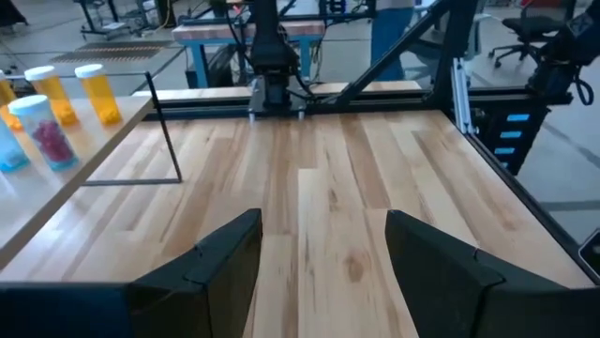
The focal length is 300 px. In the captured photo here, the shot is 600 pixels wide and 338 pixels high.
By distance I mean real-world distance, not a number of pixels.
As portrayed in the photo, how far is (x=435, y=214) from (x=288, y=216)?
0.663 feet

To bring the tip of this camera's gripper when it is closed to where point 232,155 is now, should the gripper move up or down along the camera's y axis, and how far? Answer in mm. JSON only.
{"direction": "up", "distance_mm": 48}

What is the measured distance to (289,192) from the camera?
0.465 metres

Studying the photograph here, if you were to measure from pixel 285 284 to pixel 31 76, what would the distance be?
34.7cm

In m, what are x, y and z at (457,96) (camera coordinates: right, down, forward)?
(0.312, -0.151, 0.607)

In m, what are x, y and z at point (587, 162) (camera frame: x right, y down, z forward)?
(1.801, -0.053, 1.896)

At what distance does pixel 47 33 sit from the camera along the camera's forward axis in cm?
451.0

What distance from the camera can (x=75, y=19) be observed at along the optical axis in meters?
5.065

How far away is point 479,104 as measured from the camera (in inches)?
26.08

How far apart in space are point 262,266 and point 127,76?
11.755ft

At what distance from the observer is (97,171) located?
0.533m

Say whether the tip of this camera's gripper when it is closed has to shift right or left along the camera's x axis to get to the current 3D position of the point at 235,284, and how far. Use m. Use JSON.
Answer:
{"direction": "left", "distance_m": 0.026}

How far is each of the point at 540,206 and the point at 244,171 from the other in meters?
0.443

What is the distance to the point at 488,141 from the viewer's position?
701mm

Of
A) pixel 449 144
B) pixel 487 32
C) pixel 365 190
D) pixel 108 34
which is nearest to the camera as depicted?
pixel 365 190

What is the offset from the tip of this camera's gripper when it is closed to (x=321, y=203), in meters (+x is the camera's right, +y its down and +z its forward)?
(0.018, 0.027, 0.332)

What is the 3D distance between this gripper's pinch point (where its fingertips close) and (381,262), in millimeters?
274

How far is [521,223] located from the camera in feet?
1.292

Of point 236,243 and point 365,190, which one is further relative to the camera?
point 365,190

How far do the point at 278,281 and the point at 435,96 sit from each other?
52.8 cm

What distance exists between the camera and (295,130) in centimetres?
62.3

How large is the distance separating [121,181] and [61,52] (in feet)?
14.790

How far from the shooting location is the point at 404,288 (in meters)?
0.092

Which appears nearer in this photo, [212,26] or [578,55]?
[578,55]

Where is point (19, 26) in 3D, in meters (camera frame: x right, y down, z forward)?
(-4.381, -2.238, 4.674)

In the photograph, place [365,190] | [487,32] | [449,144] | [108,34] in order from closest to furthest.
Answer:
1. [365,190]
2. [449,144]
3. [487,32]
4. [108,34]

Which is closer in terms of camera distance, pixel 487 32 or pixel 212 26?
pixel 212 26
